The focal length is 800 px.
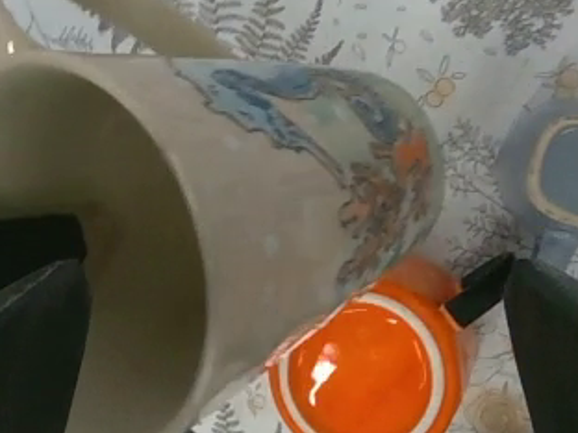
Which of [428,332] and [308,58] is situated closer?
[428,332]

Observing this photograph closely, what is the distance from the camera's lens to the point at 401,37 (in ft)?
1.340

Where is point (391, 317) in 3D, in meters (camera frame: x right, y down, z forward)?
(0.042, 0.041, 0.332)

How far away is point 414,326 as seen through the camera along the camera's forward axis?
32.9cm

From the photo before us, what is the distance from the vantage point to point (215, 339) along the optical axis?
0.155m

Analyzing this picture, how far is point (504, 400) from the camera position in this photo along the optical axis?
0.404m

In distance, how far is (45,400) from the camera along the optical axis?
0.126 metres

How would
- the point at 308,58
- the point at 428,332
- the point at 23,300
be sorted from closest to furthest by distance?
the point at 23,300
the point at 428,332
the point at 308,58

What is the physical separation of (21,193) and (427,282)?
0.202m

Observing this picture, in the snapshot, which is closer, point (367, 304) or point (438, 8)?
point (367, 304)

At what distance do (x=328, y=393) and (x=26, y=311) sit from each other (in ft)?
0.784

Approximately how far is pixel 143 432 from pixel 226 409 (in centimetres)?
27.0

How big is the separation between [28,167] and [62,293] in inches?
3.41

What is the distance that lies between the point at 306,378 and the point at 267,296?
0.180 meters

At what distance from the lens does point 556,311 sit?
0.122 metres

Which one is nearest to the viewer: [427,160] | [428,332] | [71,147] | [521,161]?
[71,147]

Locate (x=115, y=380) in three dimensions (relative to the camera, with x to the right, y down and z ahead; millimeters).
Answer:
(-44, 41, 205)

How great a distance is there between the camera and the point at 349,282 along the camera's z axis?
8.43 inches

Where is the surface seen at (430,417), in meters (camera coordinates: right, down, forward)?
(0.058, 0.081, 0.329)

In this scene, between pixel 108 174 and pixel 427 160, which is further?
pixel 427 160

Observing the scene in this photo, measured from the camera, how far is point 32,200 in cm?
21.7

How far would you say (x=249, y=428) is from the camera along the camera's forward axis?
0.440 m
